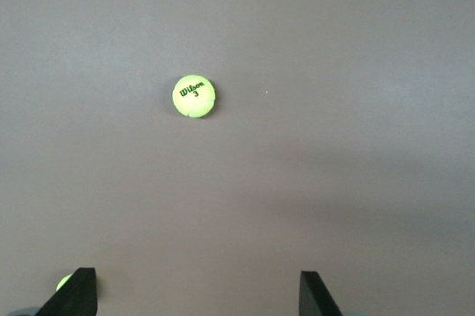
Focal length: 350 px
teleop here, will the ball fit between the pads at 20 centimetres open? Return a boolean. true
i need the depth for the ball The depth is 53.9 centimetres.
